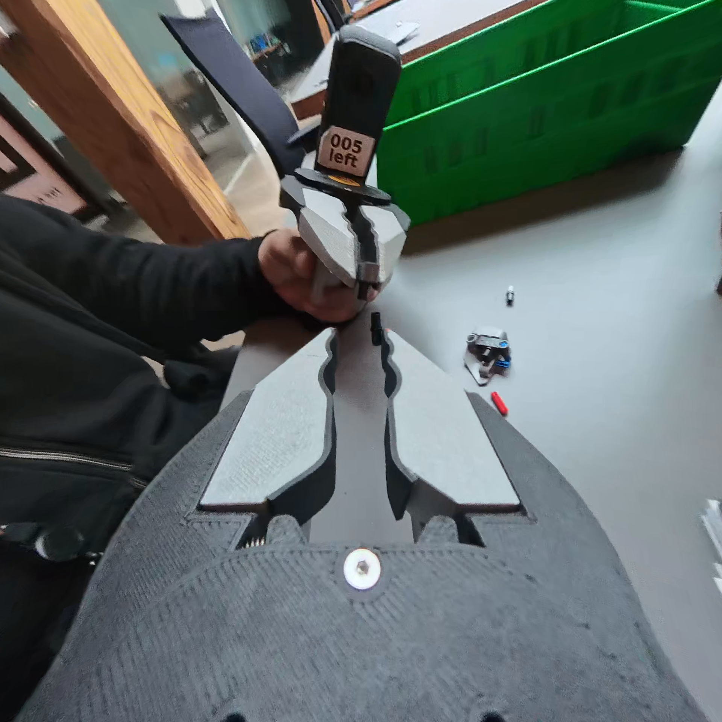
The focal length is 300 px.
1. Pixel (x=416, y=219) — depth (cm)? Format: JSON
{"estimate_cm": 34.4}
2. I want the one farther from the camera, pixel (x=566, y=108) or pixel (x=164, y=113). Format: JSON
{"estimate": "pixel (x=164, y=113)"}
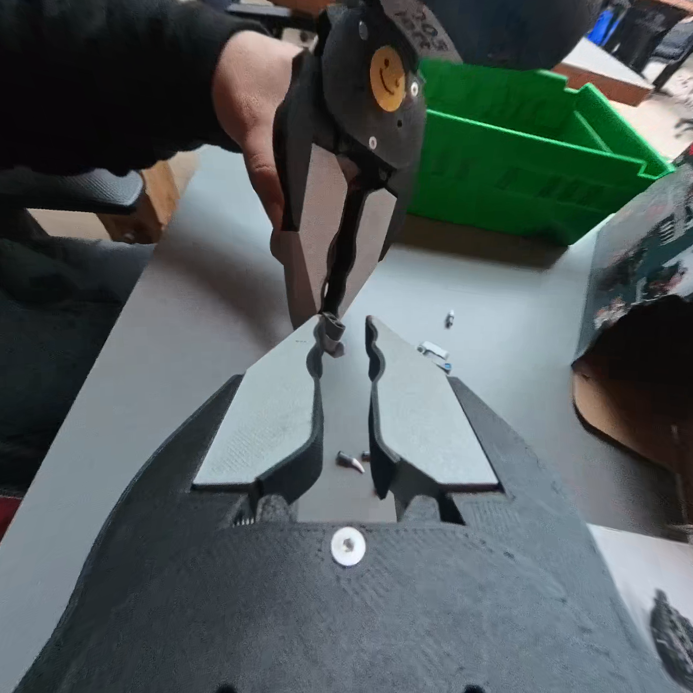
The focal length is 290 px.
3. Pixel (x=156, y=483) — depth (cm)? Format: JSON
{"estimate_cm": 6.3}
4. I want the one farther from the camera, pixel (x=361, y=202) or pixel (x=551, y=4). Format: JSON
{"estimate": "pixel (x=361, y=202)"}
